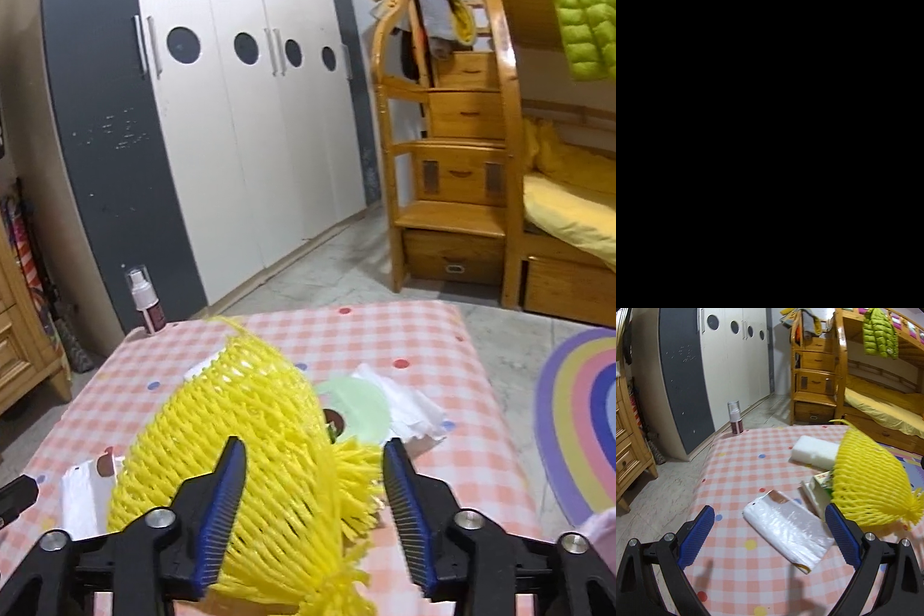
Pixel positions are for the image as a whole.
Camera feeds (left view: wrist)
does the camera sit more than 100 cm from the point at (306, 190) yes
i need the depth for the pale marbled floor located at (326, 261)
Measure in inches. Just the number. 72.9
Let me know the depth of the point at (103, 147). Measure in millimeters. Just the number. 952
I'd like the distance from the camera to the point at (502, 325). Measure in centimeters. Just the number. 110.9
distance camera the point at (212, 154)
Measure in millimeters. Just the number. 1346
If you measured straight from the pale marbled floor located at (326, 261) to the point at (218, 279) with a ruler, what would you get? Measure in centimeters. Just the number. 60.5
